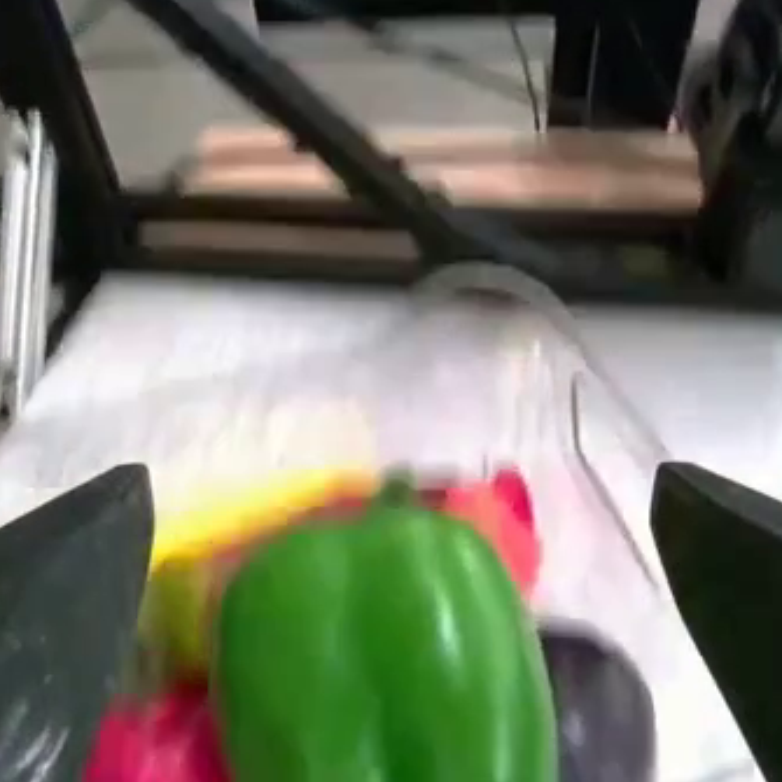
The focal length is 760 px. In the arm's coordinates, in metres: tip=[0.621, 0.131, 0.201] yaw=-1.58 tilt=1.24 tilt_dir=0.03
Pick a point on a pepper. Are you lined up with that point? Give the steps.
Pepper: pixel (379, 678)
Spot straight below the gripper: (414, 649)
Gap right in the image: about -0.007 m
Gap up in the image: about -0.002 m
Image right, in the arm's axes = (cos(yaw), sin(yaw)) = (cos(-1.58), sin(-1.58)) = (-0.009, -1.000)
Image up, in the arm's axes = (-sin(yaw), cos(yaw)) = (1.000, -0.009)
Move = gap right * image right + gap up * image up = -0.007 * (-0.009, -1.000) + (-0.002) * (1.000, -0.009) = (-0.002, 0.007) m
Goal = tip + move = (0.621, 0.131) + (-0.002, 0.007) = (0.619, 0.138) m
Length of the move = sqrt((-0.002)^2 + 0.007^2) = 0.007 m
Lined up (within 0.02 m)? 0.007 < 0.02, so yes
